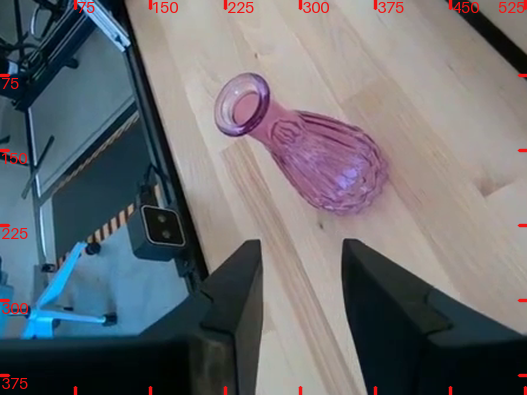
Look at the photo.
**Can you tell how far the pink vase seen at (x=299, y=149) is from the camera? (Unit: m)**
0.231 m

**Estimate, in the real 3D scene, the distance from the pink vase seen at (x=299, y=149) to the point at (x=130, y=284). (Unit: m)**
1.578 m

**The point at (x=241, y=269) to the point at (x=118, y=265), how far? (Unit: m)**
1.771 m

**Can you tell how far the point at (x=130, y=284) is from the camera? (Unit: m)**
1.640 m

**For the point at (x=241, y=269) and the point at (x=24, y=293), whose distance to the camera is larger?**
The point at (x=24, y=293)

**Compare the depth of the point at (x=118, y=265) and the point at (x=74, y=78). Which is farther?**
The point at (x=74, y=78)

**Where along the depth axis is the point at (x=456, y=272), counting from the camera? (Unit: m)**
0.254 m

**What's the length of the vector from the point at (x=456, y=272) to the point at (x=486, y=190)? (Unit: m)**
0.059 m

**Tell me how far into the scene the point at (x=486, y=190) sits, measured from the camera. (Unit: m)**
0.254 m

